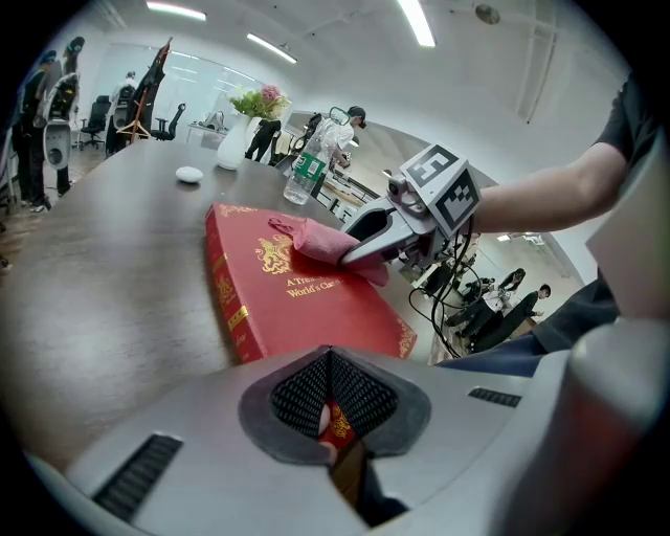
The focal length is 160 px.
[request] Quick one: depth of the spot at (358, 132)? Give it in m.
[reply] 3.579
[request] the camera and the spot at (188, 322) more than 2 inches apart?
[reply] Yes.
